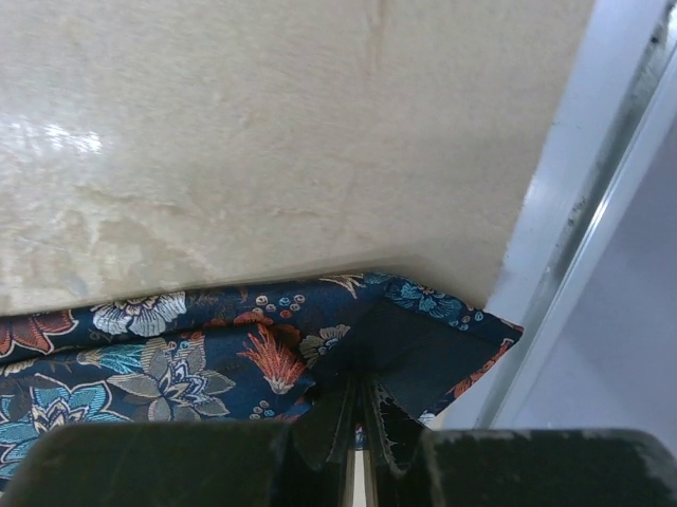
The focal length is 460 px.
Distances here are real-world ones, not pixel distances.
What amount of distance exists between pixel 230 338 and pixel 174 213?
0.115ft

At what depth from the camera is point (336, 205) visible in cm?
11.4

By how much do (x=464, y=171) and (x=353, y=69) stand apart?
0.119 ft

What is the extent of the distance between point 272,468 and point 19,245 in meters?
0.11

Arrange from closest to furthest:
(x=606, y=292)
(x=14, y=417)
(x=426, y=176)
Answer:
1. (x=426, y=176)
2. (x=14, y=417)
3. (x=606, y=292)

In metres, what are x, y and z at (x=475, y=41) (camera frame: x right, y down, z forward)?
(0.028, -0.044, 0.093)

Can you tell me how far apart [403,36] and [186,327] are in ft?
0.29

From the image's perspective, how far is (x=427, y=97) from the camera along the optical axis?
0.326 feet

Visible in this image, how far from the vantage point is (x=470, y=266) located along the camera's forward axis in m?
0.13

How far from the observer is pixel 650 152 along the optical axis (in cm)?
13.2

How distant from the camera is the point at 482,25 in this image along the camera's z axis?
9.2 cm

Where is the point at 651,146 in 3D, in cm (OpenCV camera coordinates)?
(9.3, -3.2, 13.1)

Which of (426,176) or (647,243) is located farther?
(647,243)

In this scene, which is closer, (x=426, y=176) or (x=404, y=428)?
(x=404, y=428)

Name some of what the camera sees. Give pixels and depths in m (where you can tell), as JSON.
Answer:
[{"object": "metal rail", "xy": [585, 232], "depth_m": 0.148}, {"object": "tie", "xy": [172, 359]}]

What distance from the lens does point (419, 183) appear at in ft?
0.36

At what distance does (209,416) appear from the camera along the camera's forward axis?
133 mm

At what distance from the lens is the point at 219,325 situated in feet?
0.41
